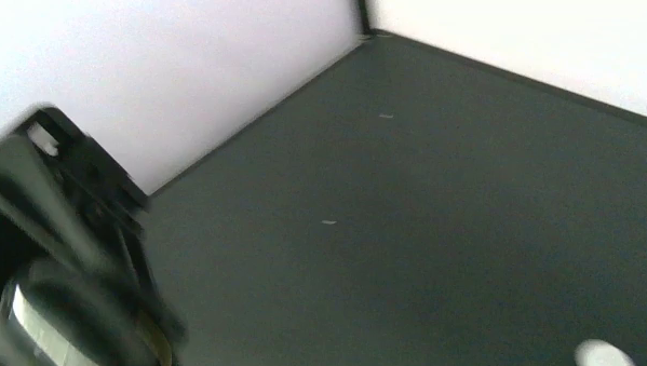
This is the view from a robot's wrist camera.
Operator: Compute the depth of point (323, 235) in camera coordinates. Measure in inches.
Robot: 25.3 inches
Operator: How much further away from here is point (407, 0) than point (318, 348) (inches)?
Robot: 13.0 inches
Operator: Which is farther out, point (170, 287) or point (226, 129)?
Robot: point (226, 129)
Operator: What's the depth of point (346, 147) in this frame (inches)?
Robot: 29.6 inches
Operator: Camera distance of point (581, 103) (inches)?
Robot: 27.8 inches
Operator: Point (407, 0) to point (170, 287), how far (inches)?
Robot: 25.6 inches
